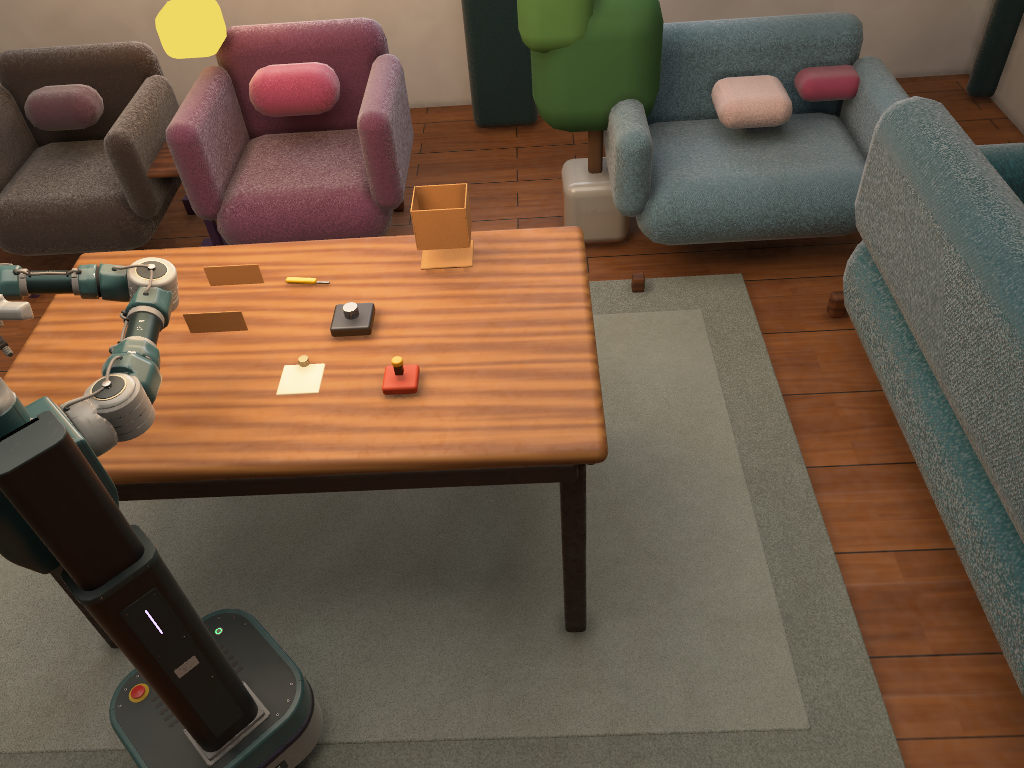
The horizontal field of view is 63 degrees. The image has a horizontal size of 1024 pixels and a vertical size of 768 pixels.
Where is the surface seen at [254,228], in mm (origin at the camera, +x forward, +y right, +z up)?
(3263, -1013, 612)

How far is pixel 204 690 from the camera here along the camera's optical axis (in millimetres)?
1733

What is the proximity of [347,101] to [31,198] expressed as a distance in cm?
134.4

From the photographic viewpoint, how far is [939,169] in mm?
2165

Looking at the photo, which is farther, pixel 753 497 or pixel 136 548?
pixel 753 497

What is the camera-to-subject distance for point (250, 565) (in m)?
2.533

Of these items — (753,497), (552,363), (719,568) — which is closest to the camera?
(552,363)

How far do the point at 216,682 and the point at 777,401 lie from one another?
2.002m

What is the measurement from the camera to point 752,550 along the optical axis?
2458 millimetres

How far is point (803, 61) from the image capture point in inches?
129.55

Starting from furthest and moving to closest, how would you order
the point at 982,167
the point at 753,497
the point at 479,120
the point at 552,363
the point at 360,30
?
the point at 479,120
the point at 360,30
the point at 753,497
the point at 982,167
the point at 552,363

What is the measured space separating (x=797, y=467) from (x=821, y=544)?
296 mm

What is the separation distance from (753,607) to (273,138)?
8.857ft

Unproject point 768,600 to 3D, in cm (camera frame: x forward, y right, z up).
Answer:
(233.8, 72.3, -61.1)

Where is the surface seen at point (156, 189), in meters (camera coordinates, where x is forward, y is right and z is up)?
(3.361, -1.441, 0.788)

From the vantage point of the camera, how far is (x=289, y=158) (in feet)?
11.272

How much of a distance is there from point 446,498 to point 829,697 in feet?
4.065

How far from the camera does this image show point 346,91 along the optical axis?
11.435 feet

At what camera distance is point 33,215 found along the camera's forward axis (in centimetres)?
335.1

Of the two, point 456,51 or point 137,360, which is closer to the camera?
point 137,360

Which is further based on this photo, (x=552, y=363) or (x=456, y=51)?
(x=456, y=51)

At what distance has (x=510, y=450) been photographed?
5.711ft

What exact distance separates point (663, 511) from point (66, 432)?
1.783m
